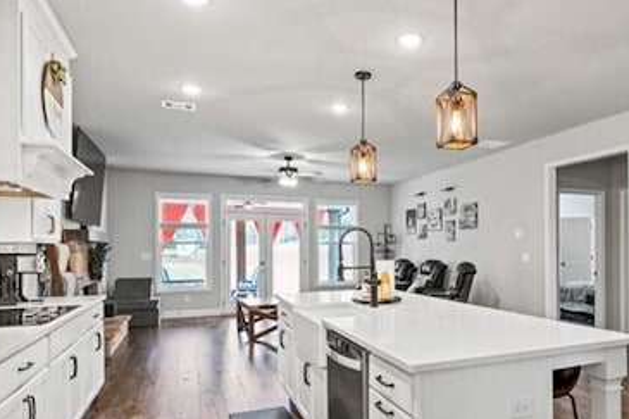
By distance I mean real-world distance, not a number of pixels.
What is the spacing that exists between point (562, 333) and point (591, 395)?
11.1 inches

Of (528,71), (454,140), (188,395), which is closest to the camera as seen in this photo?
(454,140)

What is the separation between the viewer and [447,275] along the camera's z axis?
7541 mm

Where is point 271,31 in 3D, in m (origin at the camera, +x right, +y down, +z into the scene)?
(-0.23, -1.08, 3.19)

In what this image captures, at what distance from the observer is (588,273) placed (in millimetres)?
7828

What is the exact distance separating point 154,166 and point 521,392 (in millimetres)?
7670

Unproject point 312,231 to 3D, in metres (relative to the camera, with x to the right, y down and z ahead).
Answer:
(0.03, 0.47, 9.65)

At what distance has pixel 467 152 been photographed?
6637 millimetres

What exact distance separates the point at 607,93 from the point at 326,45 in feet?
8.10

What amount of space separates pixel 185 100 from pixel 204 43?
141cm

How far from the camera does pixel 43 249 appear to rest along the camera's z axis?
15.4 ft

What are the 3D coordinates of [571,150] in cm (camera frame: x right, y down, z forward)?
(284, -65, 502)

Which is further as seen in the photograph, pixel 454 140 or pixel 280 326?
pixel 280 326

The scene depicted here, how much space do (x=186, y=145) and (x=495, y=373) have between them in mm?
5741

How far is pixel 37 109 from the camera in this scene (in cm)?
289

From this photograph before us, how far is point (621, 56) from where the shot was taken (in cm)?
315

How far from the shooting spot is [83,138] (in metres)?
6.01

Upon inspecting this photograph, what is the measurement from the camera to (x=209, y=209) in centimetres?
922

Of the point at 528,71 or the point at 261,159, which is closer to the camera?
the point at 528,71

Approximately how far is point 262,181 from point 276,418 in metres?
6.28

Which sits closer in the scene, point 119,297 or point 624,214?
point 624,214

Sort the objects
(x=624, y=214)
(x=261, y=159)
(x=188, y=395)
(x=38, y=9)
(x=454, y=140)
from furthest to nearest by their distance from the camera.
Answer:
(x=261, y=159) > (x=624, y=214) > (x=188, y=395) > (x=38, y=9) > (x=454, y=140)

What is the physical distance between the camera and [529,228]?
5.63m
